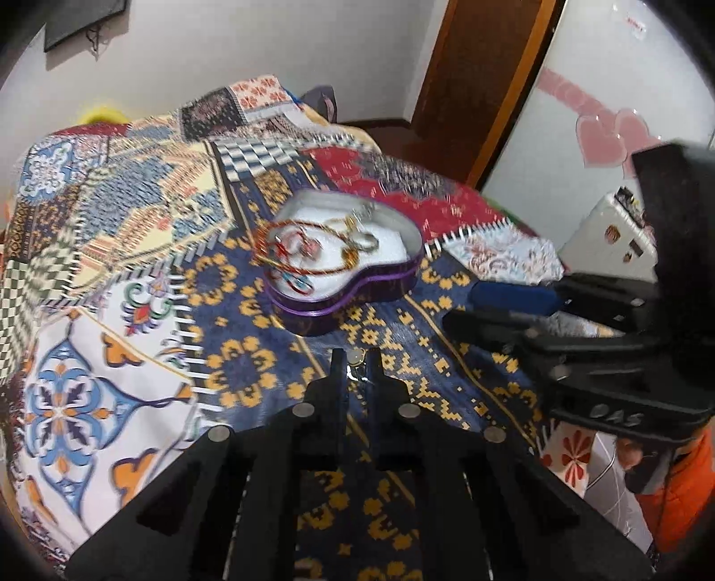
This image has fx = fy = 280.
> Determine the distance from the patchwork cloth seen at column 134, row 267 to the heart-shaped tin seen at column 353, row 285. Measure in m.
Approximately 0.173 metres.
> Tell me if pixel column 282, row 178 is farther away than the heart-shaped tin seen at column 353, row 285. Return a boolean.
true
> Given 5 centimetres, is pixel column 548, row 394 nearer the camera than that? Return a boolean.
false
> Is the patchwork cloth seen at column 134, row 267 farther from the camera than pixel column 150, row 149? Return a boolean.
false
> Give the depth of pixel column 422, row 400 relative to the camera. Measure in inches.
About 5.4 inches.
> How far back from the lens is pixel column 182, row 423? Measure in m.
Maybe 0.110 metres.
